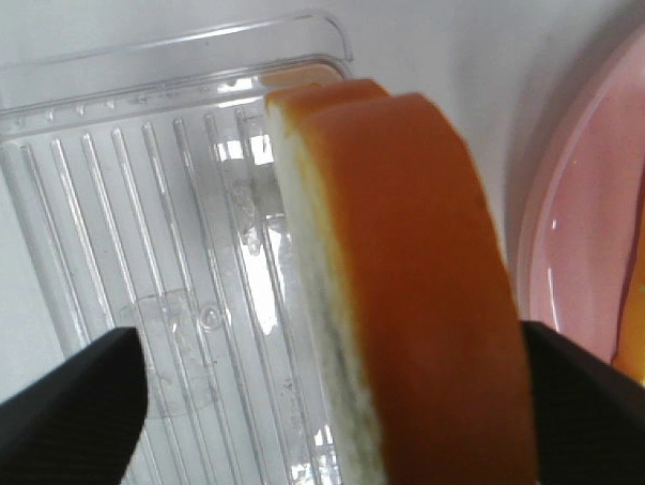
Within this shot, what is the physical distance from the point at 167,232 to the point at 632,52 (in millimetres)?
172

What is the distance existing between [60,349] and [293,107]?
168 mm

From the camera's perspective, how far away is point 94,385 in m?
0.097

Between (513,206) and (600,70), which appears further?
(513,206)

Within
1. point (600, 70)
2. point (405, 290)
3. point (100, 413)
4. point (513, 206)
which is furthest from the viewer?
point (513, 206)

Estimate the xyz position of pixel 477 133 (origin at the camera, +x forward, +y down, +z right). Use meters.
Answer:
(0.191, -0.040, 0.056)

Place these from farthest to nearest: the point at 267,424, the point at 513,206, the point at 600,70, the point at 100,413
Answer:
the point at 267,424, the point at 513,206, the point at 600,70, the point at 100,413

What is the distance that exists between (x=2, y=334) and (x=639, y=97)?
251mm

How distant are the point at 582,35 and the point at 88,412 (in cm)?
18.8

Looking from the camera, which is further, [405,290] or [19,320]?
[19,320]

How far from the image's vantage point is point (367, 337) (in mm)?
63

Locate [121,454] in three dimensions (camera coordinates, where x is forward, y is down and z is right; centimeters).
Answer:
(10.9, 4.2, -4.0)

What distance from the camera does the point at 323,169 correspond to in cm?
7.0

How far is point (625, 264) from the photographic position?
19.9cm

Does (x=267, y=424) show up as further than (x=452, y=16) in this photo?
Yes

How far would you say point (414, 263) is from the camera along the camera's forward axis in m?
0.063

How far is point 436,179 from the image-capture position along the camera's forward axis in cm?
6.5

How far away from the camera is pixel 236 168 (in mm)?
193

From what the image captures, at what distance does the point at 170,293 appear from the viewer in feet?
0.677

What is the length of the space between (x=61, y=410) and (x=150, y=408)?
0.142 meters

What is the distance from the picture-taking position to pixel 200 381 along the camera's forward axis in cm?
21.6

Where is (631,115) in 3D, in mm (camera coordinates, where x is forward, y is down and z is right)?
(185, -45, 108)
